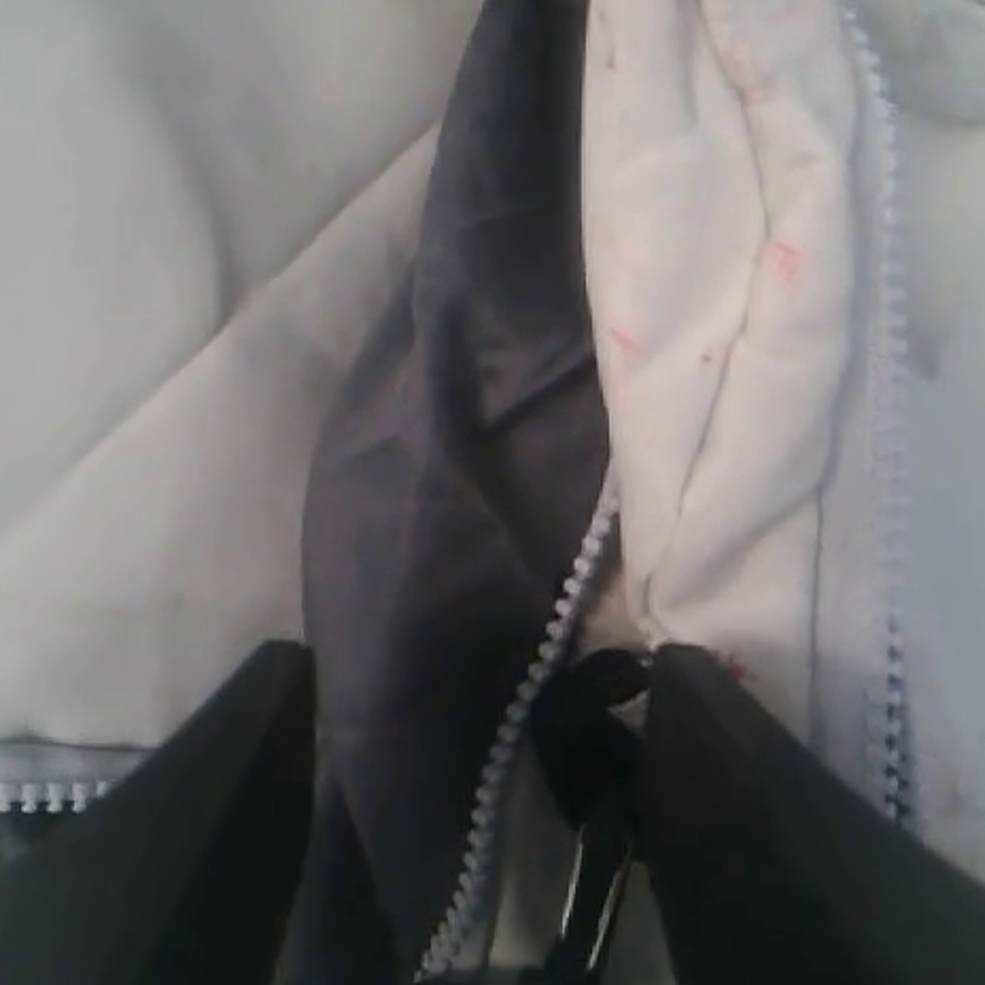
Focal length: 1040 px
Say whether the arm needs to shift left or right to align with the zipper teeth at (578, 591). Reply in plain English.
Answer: The lateral correction needed for the zipper teeth at (578, 591) is to the right.
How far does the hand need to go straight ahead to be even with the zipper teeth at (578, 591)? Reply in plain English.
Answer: Moving straight along its axis, the tool tip reaches the level of the zipper teeth at (578, 591) after 2.7cm.
